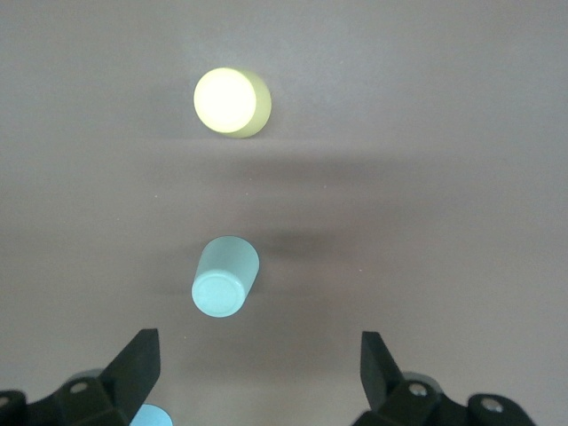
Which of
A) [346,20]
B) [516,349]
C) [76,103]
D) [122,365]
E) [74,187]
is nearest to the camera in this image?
[122,365]

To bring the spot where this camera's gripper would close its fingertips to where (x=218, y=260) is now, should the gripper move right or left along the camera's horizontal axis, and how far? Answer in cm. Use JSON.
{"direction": "left", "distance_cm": 6.3}

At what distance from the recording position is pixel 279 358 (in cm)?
47.7

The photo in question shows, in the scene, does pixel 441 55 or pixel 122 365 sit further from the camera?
pixel 441 55

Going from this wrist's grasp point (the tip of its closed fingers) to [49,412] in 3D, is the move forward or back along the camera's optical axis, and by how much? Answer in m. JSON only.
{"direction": "back", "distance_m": 0.064}

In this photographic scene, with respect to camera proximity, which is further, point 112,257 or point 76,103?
point 112,257

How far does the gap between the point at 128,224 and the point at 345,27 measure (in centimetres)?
34.0

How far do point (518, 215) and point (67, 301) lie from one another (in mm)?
592

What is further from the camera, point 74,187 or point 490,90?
point 74,187

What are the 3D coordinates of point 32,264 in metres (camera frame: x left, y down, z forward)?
(0.330, 0.065, 0.442)

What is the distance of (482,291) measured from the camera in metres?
0.446

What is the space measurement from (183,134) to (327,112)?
0.168m

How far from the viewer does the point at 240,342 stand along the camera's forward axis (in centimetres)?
47.1

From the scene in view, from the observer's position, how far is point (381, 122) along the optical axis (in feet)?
1.279

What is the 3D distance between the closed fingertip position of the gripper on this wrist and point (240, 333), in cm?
32.4

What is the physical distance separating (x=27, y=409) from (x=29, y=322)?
1.518 feet

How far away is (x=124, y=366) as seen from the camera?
0.118m

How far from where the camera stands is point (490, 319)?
457 millimetres

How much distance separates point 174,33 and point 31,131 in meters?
0.204

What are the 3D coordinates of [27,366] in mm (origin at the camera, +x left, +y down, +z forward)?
(370, 218, 486)

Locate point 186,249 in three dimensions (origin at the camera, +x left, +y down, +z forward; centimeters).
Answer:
(12.6, 4.5, 43.4)

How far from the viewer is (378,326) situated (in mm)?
461

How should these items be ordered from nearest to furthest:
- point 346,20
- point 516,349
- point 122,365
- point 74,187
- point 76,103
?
point 122,365
point 346,20
point 76,103
point 74,187
point 516,349

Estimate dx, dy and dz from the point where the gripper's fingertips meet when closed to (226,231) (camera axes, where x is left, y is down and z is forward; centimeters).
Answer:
(6.3, -3.9, 26.4)

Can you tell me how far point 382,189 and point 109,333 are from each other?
411 millimetres

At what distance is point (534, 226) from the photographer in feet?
1.382

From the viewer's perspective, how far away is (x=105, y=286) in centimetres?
44.9
